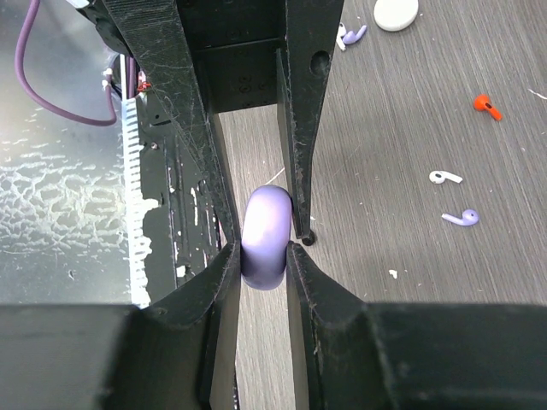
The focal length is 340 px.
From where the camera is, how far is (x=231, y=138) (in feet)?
1.43

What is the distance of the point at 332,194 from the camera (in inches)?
15.26

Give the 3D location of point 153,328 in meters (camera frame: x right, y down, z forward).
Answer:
(-0.015, 0.015, 0.042)

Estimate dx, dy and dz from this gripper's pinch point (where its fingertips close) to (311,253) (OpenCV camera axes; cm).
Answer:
(5.1, 3.3, 23.2)

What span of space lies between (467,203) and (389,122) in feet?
0.40

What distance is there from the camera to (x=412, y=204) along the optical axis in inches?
14.25

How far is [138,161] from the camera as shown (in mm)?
464

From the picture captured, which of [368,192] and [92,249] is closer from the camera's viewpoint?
[368,192]

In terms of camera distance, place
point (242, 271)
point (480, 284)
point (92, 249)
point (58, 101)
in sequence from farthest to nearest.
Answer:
1. point (58, 101)
2. point (92, 249)
3. point (480, 284)
4. point (242, 271)

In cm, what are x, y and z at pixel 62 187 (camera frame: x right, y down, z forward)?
(-30.5, -3.2, 49.2)

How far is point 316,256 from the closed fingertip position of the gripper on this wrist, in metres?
0.24

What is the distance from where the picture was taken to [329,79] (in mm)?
413

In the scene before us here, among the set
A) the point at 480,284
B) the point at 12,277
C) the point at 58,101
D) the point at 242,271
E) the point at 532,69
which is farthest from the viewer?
the point at 58,101

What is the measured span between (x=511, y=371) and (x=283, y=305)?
0.36m

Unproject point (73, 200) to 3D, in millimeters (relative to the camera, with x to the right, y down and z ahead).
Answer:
(-282, -12, 482)

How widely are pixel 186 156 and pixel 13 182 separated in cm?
30.2

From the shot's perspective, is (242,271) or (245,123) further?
(245,123)

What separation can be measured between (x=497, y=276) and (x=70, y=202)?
54.2 cm

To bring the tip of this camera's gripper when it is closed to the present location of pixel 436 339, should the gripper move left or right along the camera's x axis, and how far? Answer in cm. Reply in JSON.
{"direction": "right", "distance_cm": 1.8}

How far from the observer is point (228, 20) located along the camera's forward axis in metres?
0.13

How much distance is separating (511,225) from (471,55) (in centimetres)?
19.4

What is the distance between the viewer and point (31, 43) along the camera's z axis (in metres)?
0.57

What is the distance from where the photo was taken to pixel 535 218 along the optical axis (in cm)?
32.9

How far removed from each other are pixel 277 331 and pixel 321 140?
22.8 cm

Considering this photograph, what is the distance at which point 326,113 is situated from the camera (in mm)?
407

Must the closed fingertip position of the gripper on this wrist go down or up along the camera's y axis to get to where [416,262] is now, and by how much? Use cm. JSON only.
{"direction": "down", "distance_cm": 3.9}

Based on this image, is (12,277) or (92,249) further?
(12,277)
